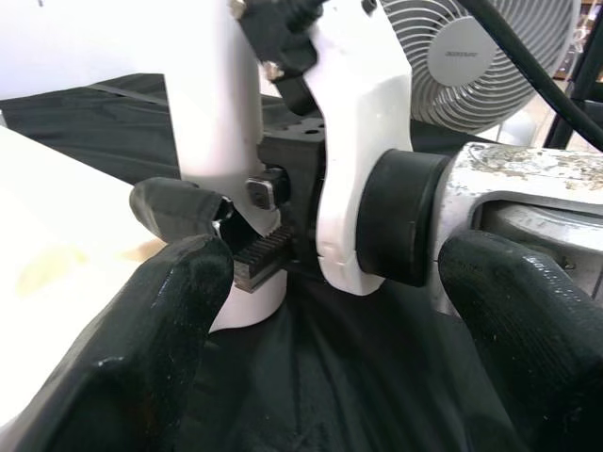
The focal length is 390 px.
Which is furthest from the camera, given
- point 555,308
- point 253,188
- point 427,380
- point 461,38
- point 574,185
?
point 461,38

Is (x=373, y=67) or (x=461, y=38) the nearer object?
(x=373, y=67)

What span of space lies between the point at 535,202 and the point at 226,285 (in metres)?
0.08

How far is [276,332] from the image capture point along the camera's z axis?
0.601 feet

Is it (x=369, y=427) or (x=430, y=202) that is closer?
(x=430, y=202)

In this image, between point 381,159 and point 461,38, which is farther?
point 461,38

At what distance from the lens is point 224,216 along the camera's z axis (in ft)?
0.41

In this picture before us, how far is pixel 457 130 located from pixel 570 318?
1.414ft

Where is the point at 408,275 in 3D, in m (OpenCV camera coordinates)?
(0.031, 0.015, 0.114)

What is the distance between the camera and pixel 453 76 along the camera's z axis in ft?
1.40

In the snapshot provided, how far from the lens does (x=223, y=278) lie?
96 millimetres

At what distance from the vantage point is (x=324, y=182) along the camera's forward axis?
0.380 feet

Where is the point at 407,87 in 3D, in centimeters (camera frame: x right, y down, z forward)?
(3.3, -4.4, 12.2)

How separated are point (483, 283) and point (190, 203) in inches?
3.60

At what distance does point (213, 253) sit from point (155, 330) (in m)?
0.03

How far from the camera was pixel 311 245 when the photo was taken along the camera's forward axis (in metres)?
0.12

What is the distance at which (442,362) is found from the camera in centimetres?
17.1

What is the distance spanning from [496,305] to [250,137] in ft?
0.32

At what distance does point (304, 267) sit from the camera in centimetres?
13.5

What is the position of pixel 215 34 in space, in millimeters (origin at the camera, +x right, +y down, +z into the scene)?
(-27, -60, 119)

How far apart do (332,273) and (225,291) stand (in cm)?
3.6

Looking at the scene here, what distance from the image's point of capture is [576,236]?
0.277 ft

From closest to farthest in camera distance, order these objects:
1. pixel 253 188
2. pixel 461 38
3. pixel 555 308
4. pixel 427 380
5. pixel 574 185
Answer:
pixel 555 308, pixel 574 185, pixel 253 188, pixel 427 380, pixel 461 38
